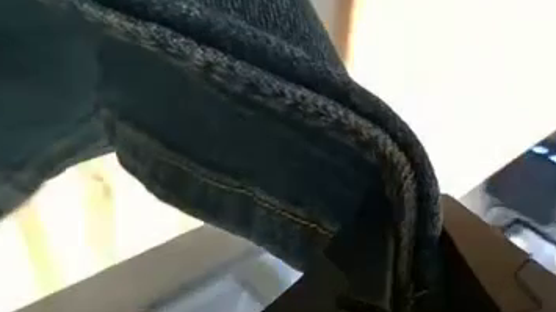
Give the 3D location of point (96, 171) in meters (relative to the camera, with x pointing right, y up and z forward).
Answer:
(-0.126, -0.010, 0.383)

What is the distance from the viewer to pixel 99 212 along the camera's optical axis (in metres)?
0.403

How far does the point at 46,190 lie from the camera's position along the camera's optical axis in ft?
1.191

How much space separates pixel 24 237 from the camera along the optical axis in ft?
1.220

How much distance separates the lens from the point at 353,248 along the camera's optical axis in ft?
0.254

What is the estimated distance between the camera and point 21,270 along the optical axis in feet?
1.263

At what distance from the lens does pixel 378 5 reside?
19.56 inches

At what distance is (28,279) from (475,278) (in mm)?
387

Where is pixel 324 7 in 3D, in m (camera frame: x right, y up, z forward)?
(0.046, 0.144, 0.484)

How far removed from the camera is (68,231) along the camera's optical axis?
394 mm

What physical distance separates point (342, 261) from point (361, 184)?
1.14 inches

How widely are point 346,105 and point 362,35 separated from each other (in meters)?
0.435

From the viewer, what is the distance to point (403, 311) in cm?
8.6

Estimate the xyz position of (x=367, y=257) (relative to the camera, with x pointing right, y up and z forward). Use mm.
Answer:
(13, -15, 74)

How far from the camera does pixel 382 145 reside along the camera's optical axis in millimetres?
88
